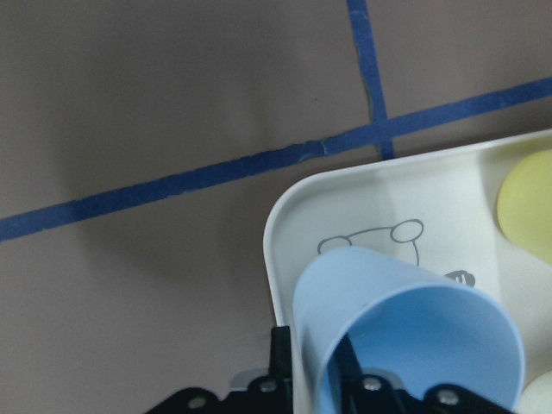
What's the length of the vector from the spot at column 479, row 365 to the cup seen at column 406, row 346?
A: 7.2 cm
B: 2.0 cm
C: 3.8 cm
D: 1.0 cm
C
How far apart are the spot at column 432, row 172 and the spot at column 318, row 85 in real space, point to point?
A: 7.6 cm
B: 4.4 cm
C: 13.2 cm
A
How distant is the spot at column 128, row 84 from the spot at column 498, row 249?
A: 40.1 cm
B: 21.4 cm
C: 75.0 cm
B
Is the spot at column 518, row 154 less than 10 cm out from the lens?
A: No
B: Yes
A
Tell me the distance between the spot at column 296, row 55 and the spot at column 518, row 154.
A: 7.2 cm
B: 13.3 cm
B
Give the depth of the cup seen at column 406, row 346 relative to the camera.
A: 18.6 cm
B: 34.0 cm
A
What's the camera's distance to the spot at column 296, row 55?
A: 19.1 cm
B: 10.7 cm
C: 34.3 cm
A
